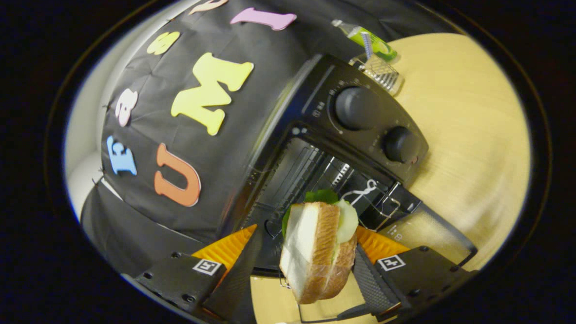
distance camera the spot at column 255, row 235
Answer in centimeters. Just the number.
12.3
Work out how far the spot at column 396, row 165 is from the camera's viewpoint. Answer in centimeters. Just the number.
12.1
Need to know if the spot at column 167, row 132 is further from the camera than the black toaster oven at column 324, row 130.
yes
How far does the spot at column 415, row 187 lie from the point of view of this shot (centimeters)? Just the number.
14.1
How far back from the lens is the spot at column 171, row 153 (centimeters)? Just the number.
61.9
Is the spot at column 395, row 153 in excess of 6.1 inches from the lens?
no
